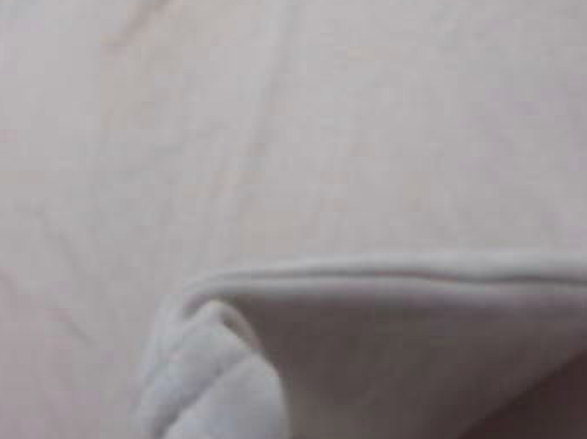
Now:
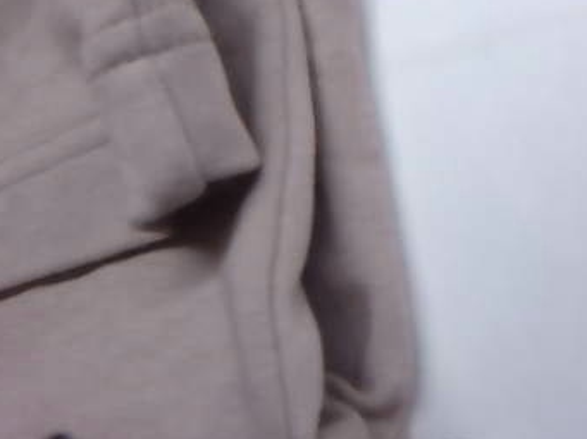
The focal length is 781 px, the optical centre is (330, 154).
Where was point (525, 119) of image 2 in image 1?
out of view
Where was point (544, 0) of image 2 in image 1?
out of view
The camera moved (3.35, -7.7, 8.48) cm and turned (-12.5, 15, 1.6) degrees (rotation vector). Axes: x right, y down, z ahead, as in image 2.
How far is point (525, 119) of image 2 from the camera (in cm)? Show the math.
Match in image 1: out of view, so can't triangulate
Depth ≈ 11.2 cm
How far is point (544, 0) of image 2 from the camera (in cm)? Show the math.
Match in image 1: out of view, so can't triangulate
Depth ≈ 11.1 cm
